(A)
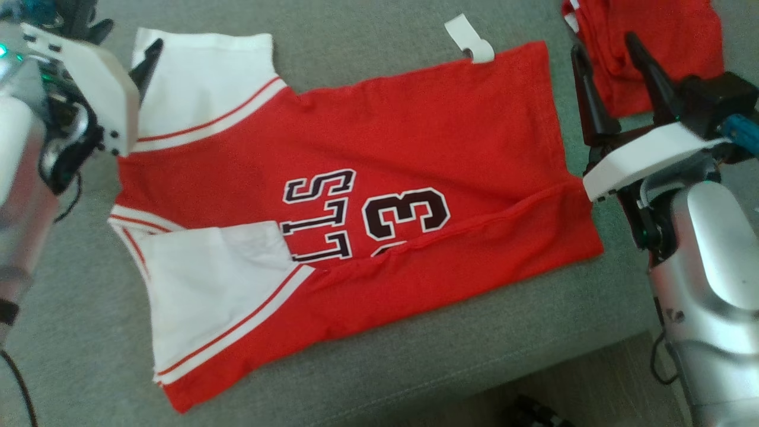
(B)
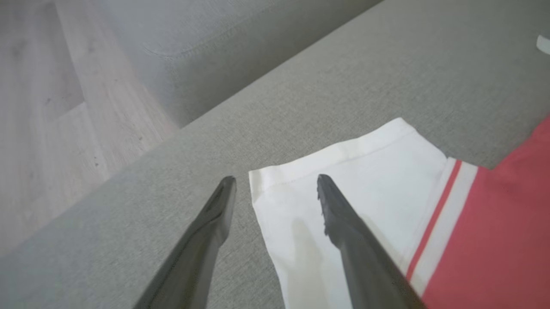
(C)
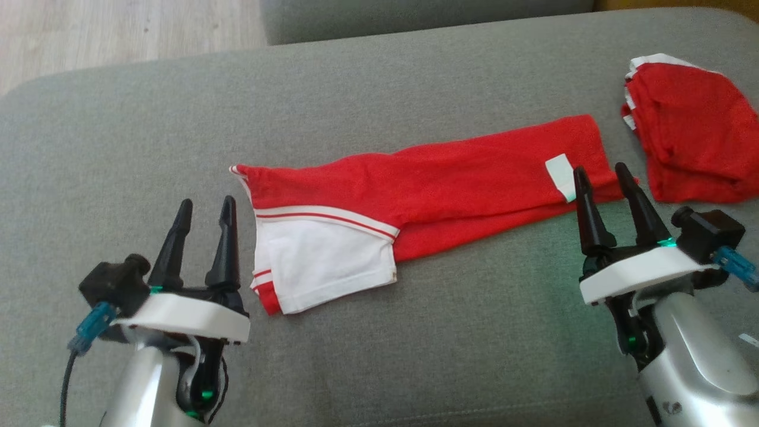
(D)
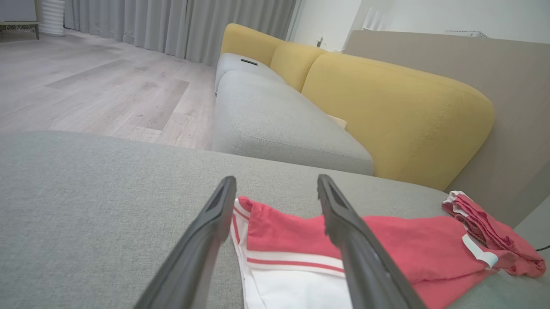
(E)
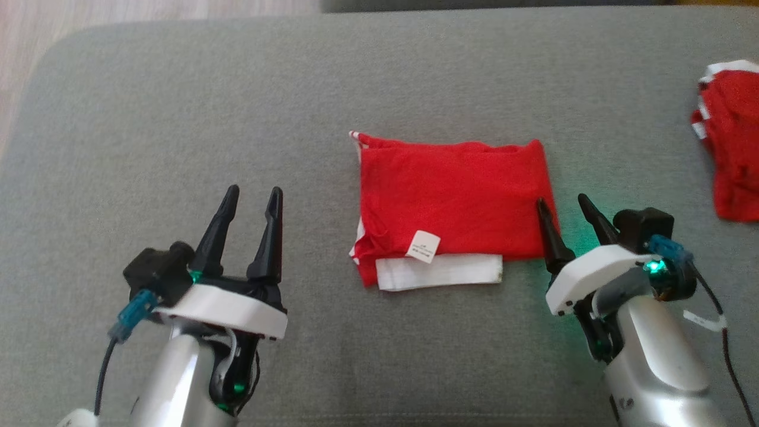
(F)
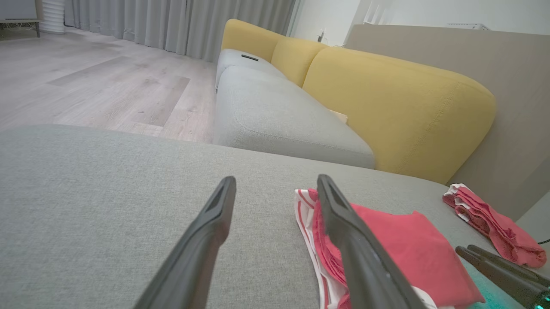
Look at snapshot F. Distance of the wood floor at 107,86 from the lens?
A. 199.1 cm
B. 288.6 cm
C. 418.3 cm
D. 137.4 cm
D

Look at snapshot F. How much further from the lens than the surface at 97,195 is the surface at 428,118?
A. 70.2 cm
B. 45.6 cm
B

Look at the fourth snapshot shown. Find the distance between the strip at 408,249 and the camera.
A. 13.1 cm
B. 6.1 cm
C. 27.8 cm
C

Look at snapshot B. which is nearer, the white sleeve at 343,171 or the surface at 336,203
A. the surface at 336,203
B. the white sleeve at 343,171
A

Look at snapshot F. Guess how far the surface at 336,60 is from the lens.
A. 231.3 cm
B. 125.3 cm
B

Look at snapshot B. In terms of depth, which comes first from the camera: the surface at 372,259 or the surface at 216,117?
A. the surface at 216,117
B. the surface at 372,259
B

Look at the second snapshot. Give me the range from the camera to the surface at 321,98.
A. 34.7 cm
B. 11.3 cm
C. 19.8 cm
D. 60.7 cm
C

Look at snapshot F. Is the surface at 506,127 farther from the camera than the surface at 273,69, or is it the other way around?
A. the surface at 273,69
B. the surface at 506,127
A

